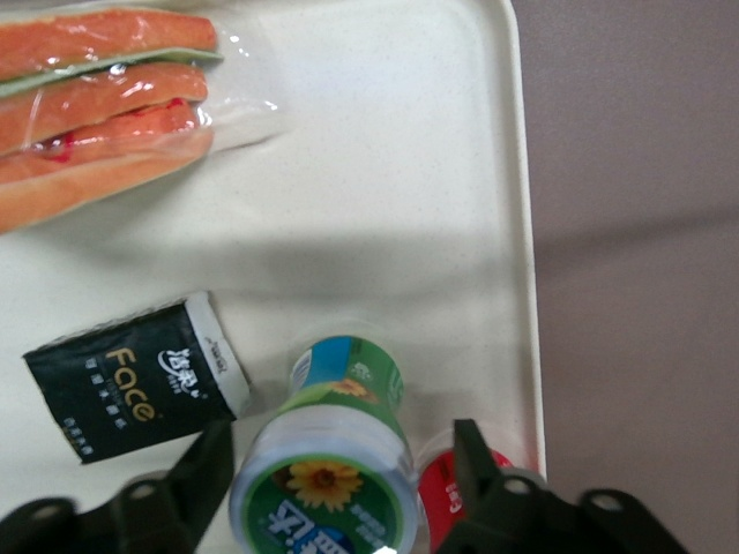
closest between the spot at (510,167) and the green gum @ (336,463) - The green gum @ (336,463).
the spot at (296,28) distance to camera - 0.17 m.
point-to-point distance the spot at (183,504)–the green gum @ (336,463) - 0.04 m.
the spot at (681,424) depth (from camera) - 0.21 m.
